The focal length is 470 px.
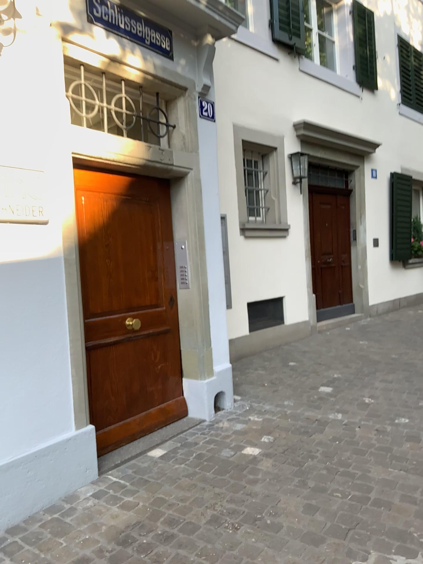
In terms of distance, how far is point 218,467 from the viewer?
2654mm

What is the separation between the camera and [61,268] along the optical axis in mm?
2566

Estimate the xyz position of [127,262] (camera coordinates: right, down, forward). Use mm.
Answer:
(-569, -94, 3238)

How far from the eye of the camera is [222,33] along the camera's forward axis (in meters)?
3.60

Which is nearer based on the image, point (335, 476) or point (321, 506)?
point (321, 506)

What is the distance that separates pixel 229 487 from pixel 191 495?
203 millimetres

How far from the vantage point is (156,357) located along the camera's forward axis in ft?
11.2

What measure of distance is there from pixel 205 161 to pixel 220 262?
82cm

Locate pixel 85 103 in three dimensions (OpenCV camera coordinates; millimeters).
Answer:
(-956, -1321, 3611)

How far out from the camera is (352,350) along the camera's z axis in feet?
16.0

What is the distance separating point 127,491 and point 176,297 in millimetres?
1459

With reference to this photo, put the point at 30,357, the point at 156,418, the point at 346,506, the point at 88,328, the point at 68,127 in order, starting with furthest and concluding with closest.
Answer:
the point at 156,418 > the point at 88,328 > the point at 68,127 > the point at 30,357 > the point at 346,506

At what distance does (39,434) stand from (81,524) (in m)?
0.50

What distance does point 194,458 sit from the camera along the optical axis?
9.11ft

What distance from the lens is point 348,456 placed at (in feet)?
8.82

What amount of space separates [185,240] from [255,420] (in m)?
1.39

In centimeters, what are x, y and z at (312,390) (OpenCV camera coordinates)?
(83, 93, 382)

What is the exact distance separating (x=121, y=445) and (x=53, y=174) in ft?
5.59

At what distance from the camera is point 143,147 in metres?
3.08

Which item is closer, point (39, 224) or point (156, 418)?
point (39, 224)

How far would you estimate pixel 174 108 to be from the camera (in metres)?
3.51

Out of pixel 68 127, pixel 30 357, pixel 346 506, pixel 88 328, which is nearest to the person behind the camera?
pixel 346 506

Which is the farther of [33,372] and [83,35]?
[83,35]
